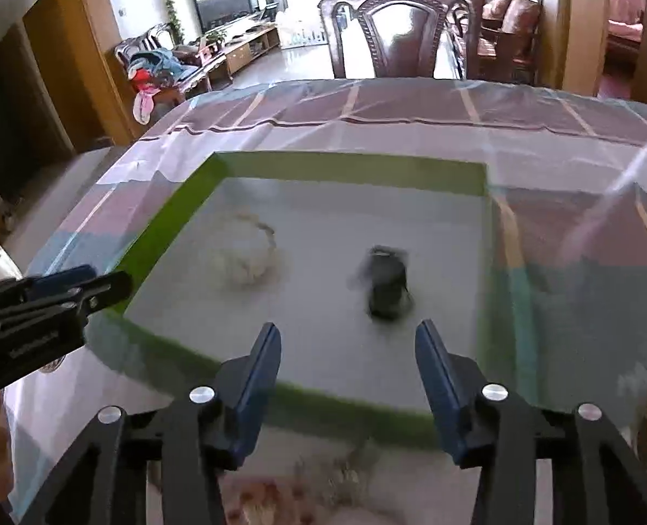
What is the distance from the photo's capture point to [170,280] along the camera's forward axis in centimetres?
30.7

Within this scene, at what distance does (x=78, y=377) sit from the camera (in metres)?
0.239

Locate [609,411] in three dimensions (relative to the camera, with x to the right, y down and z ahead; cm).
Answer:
(19.9, 11.2, 15.4)

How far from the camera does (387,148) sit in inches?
16.22

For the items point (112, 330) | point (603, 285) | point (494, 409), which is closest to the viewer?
point (494, 409)

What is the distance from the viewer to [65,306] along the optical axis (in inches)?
4.70

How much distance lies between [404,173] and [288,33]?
483.4 centimetres

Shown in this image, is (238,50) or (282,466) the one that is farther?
(238,50)

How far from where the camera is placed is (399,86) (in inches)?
21.85

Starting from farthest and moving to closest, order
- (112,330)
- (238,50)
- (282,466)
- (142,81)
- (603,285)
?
(238,50) → (142,81) → (112,330) → (603,285) → (282,466)

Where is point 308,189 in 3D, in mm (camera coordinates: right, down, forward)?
(-16, -72, 328)

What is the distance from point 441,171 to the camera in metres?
0.261

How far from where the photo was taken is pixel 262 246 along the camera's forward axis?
31.3cm

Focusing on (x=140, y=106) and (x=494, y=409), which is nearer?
(x=494, y=409)

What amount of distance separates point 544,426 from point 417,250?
0.232 m

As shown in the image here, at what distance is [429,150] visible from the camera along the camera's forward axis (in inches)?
15.57

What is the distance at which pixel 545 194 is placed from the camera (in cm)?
30.6

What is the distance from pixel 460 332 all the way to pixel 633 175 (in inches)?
13.41

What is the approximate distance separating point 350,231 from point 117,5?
11.848 feet

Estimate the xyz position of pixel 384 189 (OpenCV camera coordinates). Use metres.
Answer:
(0.056, -0.066, 0.296)

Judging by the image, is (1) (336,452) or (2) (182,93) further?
(2) (182,93)

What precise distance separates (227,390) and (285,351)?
0.169 meters

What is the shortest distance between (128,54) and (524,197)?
3349 millimetres
